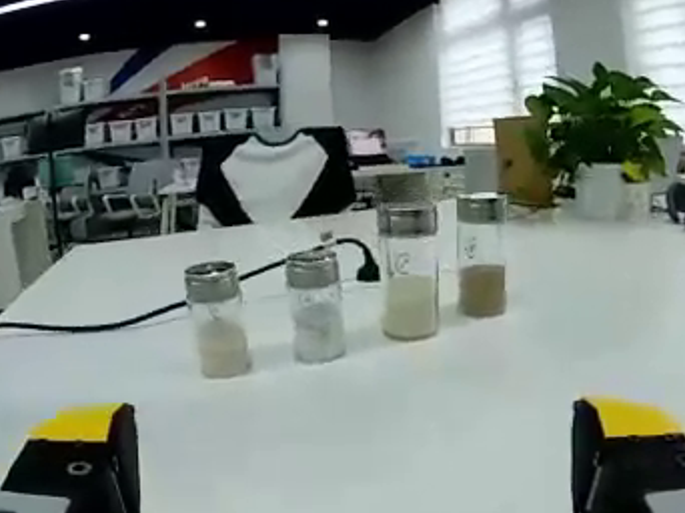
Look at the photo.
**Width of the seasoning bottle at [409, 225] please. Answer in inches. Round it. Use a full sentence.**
The width across the seasoning bottle at [409, 225] works out to 2 inches.

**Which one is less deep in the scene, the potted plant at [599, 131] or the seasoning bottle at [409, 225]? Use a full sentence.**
Between the potted plant at [599, 131] and the seasoning bottle at [409, 225], the lens is nearest to the seasoning bottle.

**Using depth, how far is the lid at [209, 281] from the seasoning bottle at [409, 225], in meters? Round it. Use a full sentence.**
The actual distance between the lid at [209, 281] and the seasoning bottle at [409, 225] is close to 0.17 meters.

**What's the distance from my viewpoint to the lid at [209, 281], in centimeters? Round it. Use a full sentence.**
The estimated depth of the lid at [209, 281] from the camera is 30 centimeters.

